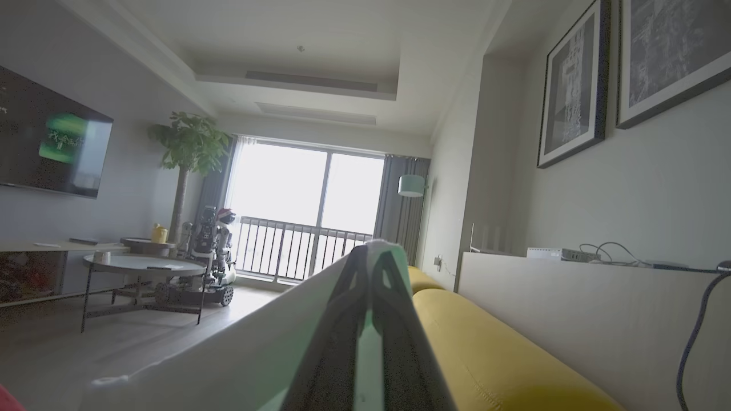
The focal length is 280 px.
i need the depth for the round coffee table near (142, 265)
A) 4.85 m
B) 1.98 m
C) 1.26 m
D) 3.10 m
B
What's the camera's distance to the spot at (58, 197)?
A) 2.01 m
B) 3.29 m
A
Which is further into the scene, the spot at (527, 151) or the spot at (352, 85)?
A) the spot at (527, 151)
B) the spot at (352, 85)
B
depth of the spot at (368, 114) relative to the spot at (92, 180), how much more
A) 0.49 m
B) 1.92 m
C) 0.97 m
C
